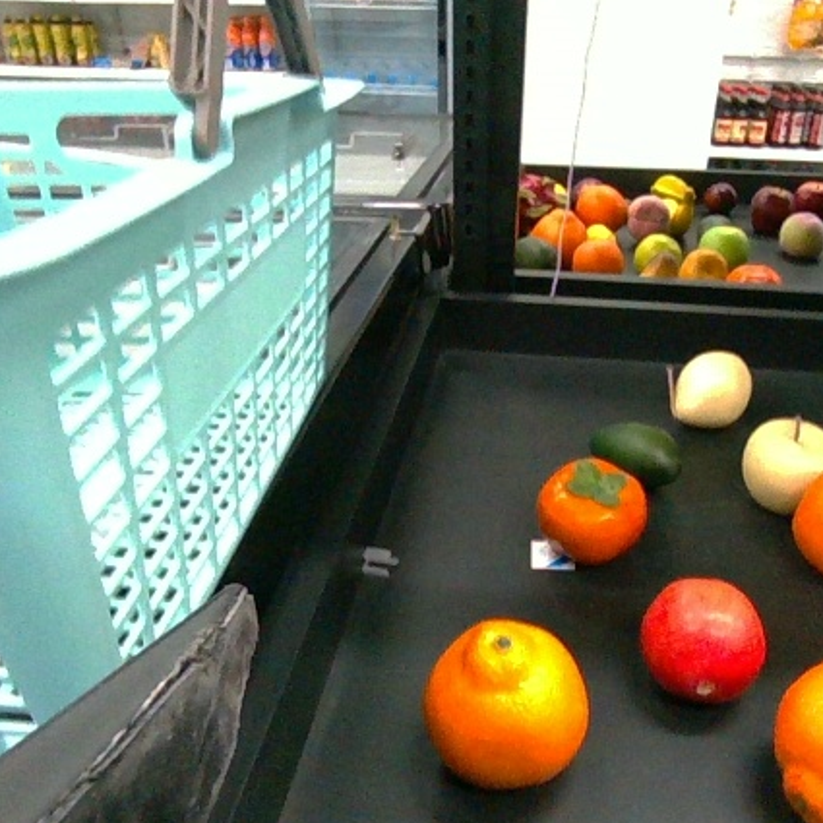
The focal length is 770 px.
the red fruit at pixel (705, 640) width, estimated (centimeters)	8.3
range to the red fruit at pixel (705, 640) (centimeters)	49.0
